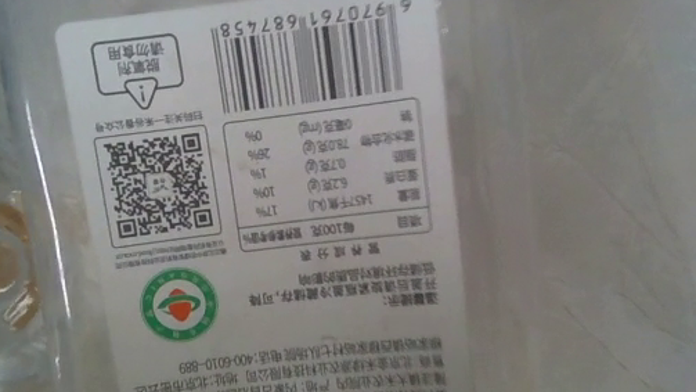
Query: Length of the white barcode label at (x=294, y=63)?
Result: 2.9 cm
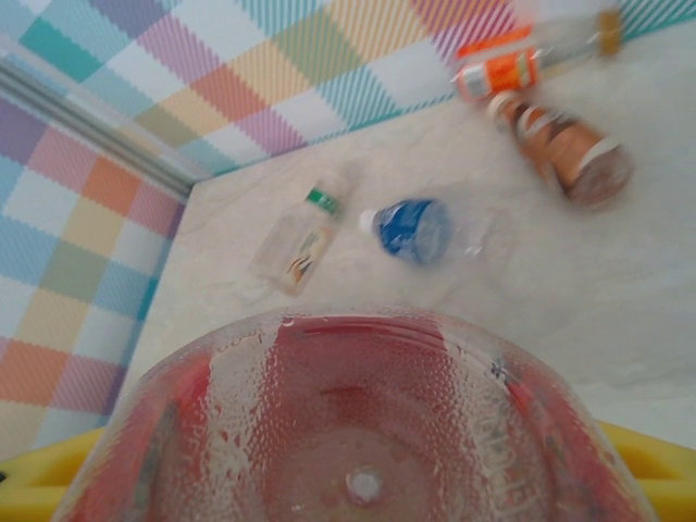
Query: Length of the white-capped bottle at (x=294, y=249)?
Result: 16.4 cm
